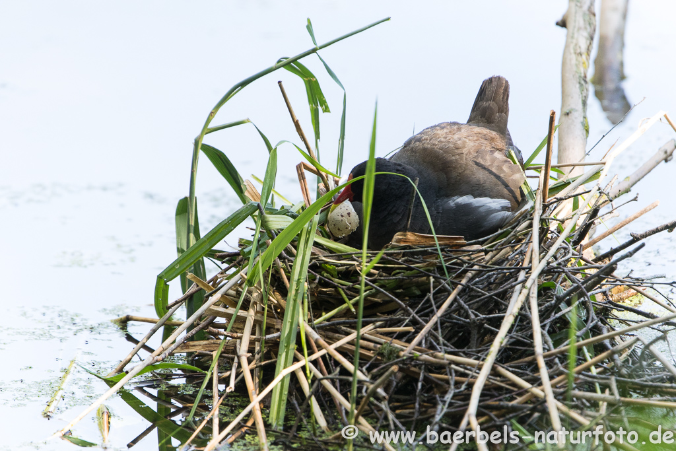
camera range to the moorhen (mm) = 1125
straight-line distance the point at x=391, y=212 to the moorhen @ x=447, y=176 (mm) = 97
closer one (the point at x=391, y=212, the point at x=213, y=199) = point at x=391, y=212
